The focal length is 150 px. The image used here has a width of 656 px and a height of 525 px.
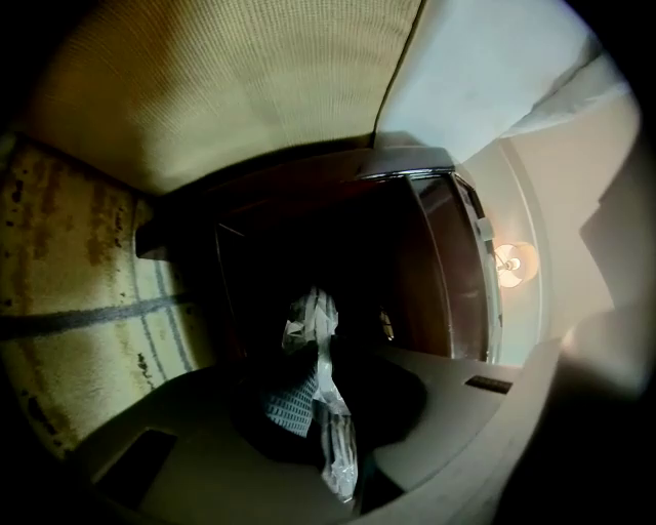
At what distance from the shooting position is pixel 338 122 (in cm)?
11.9

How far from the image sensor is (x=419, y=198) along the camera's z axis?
131 millimetres

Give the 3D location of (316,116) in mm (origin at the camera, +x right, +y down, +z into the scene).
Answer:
(-7, -125, 107)

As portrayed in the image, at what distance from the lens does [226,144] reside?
0.106m

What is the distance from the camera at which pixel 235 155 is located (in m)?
0.123

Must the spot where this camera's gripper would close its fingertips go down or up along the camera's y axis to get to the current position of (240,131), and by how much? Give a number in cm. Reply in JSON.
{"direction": "up", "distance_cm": 16.2}

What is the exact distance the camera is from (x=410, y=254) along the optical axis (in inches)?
5.51

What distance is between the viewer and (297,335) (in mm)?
110

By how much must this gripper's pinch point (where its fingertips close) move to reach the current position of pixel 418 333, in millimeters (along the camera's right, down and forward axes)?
(98, 30, 38)

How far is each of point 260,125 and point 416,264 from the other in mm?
187

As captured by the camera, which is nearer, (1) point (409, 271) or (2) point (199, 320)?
(1) point (409, 271)

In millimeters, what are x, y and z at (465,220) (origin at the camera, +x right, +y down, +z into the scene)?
(149, -40, 127)

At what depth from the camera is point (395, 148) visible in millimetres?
133

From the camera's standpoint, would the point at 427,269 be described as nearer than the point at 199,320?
Yes

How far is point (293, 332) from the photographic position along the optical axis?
0.112 metres

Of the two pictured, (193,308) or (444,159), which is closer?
(444,159)

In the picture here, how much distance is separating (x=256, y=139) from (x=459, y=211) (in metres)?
0.214

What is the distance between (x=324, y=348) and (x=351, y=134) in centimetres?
20.1

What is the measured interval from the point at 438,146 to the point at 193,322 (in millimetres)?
451

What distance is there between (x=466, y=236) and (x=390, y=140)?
14.2 cm

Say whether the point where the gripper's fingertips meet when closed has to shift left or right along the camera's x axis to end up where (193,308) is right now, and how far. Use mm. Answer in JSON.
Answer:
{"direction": "left", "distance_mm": 202}

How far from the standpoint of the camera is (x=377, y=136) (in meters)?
0.145

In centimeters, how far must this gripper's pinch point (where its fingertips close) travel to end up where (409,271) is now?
9.7

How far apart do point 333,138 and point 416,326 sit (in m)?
0.222

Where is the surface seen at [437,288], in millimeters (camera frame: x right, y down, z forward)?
(103, 27, 122)
